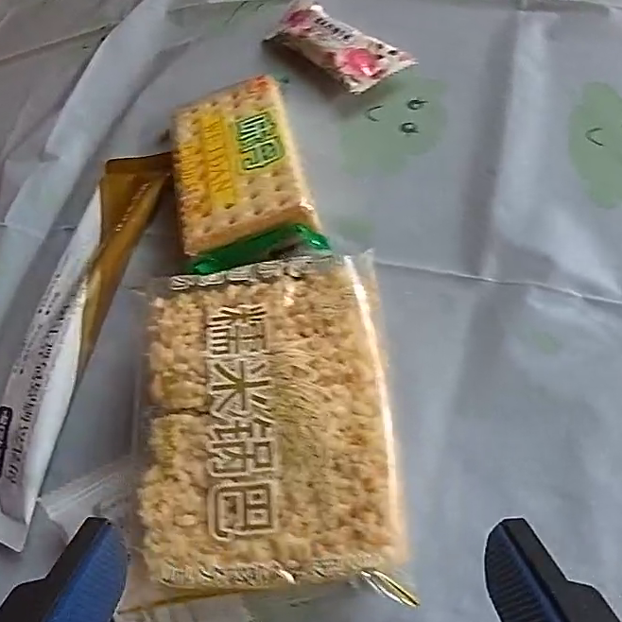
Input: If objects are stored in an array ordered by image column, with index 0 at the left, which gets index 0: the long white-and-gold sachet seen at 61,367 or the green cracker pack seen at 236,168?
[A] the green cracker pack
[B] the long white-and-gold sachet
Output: B
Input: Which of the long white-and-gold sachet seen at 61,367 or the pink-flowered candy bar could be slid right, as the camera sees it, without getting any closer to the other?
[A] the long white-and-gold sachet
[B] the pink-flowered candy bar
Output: B
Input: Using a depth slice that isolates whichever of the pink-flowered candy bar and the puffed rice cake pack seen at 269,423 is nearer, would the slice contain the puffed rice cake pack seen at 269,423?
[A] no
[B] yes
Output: B
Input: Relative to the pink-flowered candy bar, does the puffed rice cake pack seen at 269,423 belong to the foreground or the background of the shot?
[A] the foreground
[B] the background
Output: A
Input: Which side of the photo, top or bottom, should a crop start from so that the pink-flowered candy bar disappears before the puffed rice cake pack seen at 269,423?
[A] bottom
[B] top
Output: B
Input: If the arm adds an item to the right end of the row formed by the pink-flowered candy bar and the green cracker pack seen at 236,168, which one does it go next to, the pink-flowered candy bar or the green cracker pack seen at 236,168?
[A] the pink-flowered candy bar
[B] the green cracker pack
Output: A
